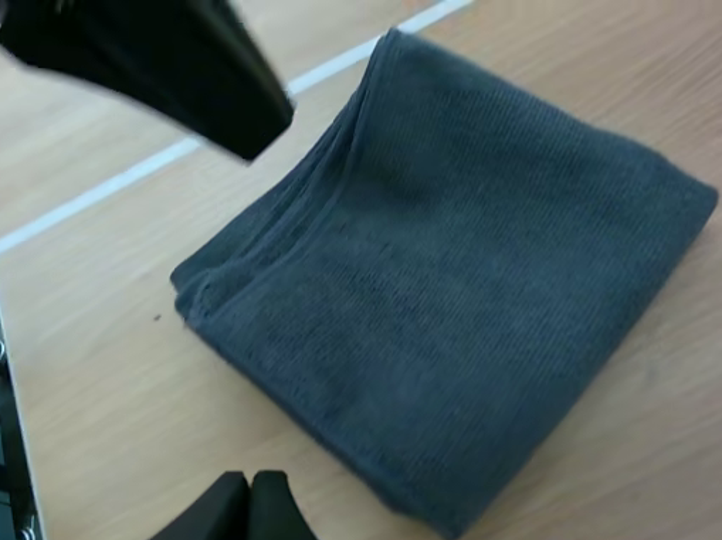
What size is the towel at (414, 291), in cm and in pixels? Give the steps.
Actual span: about 17.1 cm
Edge pixels: (300, 422), (568, 116)
Apparent span = sqrt((568 - 300)^2 + (422 - 116)^2) = 407 px
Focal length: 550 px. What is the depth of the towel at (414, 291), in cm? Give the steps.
Distance = focal length * actual span / apparent span = 550 * 17.1 / 407 = 23.1 cm
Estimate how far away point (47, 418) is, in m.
0.290
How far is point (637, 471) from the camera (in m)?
0.219
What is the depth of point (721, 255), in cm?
24.2
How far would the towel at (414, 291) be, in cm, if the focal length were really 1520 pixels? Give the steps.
Distance = focal length * actual span / apparent span = 1520 * 17.1 / 407 = 63.9 cm
